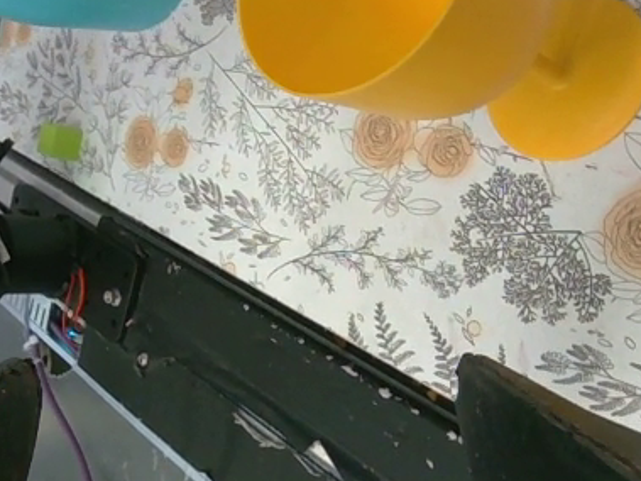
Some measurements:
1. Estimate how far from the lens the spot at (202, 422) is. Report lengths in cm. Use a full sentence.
The depth of the spot at (202, 422) is 47.8 centimeters.
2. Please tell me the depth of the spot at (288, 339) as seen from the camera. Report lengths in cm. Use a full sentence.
From the lens, the spot at (288, 339) is about 43.8 centimeters away.
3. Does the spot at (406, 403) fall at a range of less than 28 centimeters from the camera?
no
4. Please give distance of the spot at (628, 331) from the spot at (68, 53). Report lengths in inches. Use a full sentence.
The straight-line distance between the spot at (628, 331) and the spot at (68, 53) is 19.3 inches.
